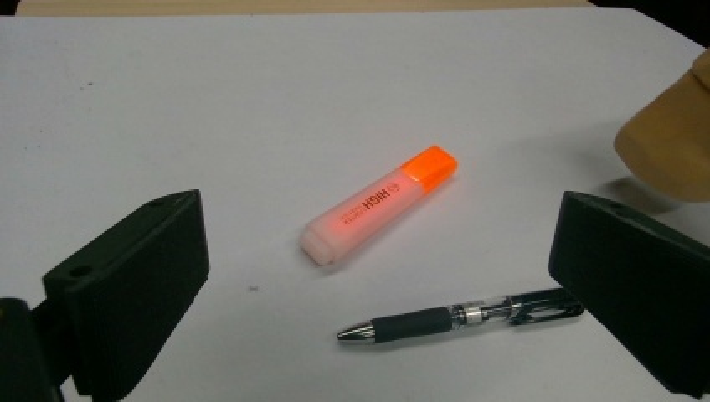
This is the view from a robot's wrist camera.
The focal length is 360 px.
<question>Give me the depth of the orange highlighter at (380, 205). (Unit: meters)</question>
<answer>0.204 meters</answer>
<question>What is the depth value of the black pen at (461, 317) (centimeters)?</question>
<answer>17.6 centimeters</answer>
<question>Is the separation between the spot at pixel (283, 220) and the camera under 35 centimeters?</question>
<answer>yep</answer>
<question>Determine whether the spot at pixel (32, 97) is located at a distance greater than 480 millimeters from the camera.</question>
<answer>nope</answer>
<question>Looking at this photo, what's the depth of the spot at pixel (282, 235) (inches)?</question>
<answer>7.8 inches</answer>
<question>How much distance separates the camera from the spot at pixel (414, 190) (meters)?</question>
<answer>0.220 meters</answer>
